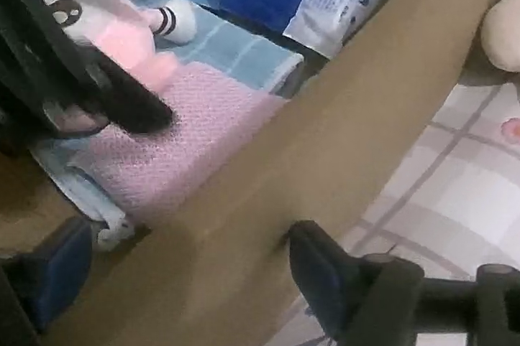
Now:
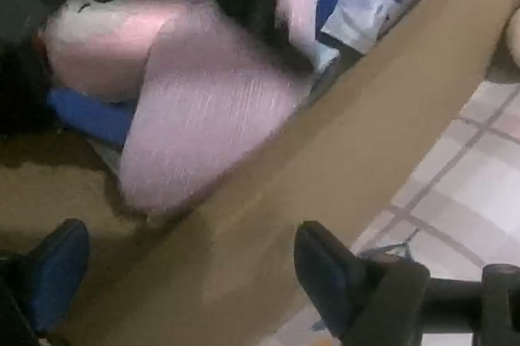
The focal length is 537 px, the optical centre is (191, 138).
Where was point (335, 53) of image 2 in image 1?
[299, 58]
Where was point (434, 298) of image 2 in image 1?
on the gripper
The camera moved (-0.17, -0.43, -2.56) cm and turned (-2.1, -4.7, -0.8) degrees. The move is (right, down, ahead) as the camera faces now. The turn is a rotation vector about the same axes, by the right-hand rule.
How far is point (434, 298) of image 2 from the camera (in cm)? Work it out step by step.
In image 1: it moves with the camera, so can't triangulate
Depth by eye ~ 8.6 cm
